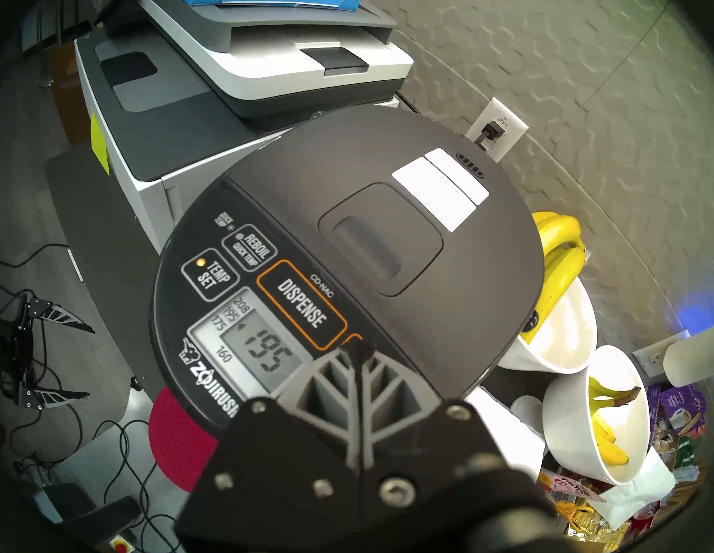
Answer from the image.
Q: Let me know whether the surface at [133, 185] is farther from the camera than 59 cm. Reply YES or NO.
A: NO
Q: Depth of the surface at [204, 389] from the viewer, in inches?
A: Approximately 4.1 in
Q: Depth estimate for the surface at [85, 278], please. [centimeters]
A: Approximately 37.2 cm
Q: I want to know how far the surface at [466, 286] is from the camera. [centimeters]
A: Approximately 16.0 cm
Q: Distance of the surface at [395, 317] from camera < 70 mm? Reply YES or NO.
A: NO
